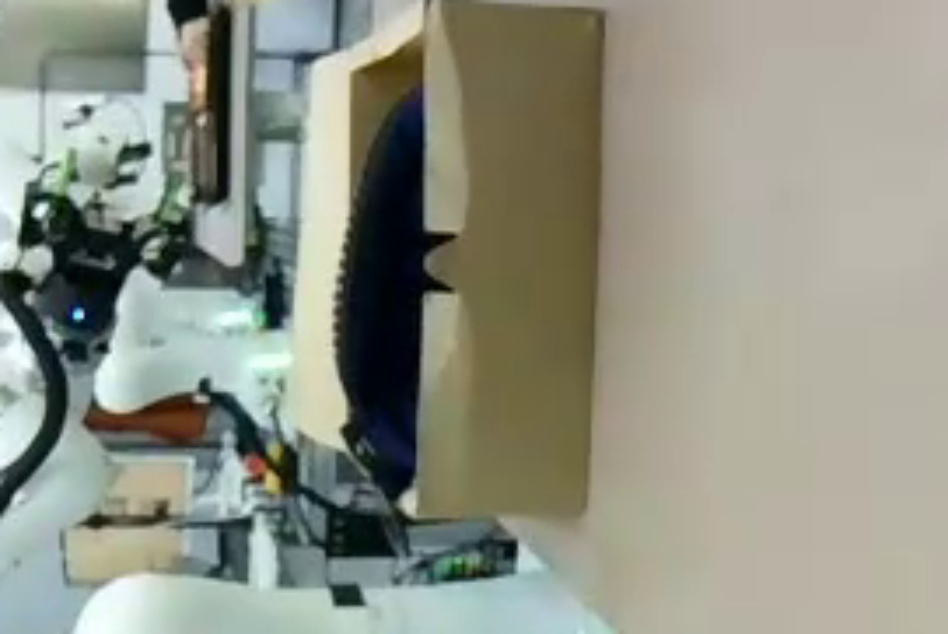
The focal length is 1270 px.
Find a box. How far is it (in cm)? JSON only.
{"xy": [501, 71], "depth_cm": 55.7}
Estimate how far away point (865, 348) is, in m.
0.36
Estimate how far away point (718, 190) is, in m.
0.46
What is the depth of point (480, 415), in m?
0.58
